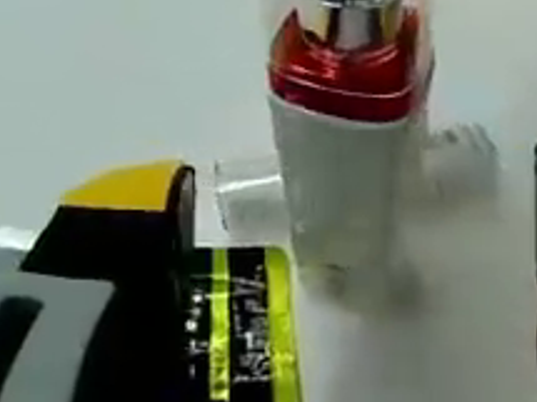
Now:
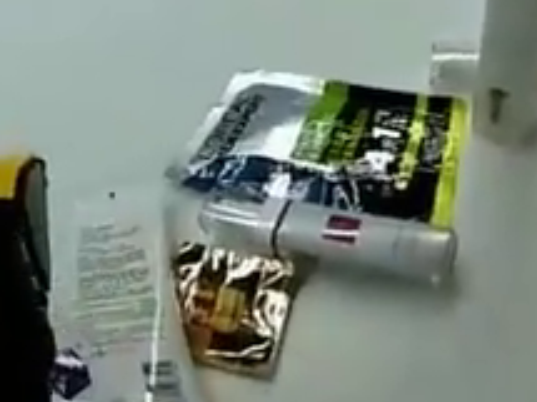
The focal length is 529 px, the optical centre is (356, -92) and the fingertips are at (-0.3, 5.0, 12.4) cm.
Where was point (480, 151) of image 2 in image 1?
[325, 329]
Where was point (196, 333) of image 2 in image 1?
out of view
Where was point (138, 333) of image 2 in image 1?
out of view
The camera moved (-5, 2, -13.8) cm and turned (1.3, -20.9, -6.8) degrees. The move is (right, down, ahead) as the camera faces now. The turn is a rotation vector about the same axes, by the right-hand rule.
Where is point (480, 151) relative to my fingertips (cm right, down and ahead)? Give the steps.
Match in image 1: (325, 329)
Lens distortion: too large to triangulate
Depth ≈ 28.6 cm
Right of the camera ≈ 7.4 cm
Down from the camera ≈ 14.5 cm
Offset = (right, down, depth) − fingertips = (7.4, 14.5, 28.6) − (-0.3, 5.0, 12.4) = (7.7, 9.5, 16.2) cm
Between the fingers? no
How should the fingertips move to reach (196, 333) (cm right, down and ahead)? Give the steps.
Match in image 1: out of view, so can't triangulate
Depth ≈ 17.0 cm
Right of the camera ≈ -7.1 cm
Down from the camera ≈ 18.9 cm
Offset = (right, down, depth) − fingertips = (-7.1, 18.9, 17.0) − (-0.3, 5.0, 12.4) = (-6.8, 13.9, 4.6) cm
Between the fingers? no
